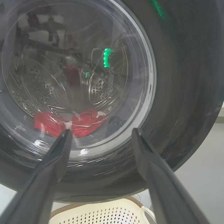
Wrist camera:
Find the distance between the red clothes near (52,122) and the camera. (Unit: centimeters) It's roughly 36.2 centimeters from the lens.
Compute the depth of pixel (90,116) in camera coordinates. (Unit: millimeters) Around 380 millimeters.
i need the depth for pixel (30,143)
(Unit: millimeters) Its depth is about 334 millimeters.
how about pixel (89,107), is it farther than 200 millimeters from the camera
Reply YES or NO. YES.
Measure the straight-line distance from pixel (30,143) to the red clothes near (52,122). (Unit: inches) My estimate is 2.7 inches.
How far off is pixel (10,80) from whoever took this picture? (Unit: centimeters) Estimated at 30.5 centimeters.
